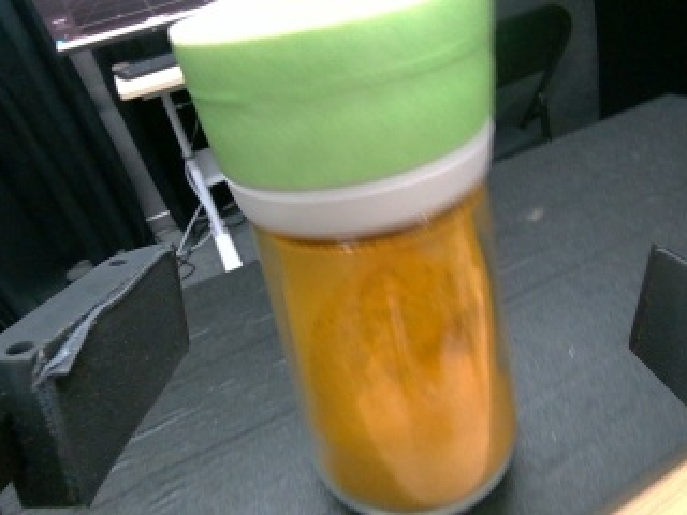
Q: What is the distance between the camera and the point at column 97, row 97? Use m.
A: Close to 2.153 meters.
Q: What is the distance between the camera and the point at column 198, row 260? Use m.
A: Close to 2.074 meters.
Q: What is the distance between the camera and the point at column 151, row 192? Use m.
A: Close to 2.347 meters.
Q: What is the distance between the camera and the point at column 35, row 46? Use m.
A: Close to 1.991 meters.
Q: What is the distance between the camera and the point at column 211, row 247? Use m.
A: Close to 2.147 meters.
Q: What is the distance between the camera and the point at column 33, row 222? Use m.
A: Close to 2.054 meters.
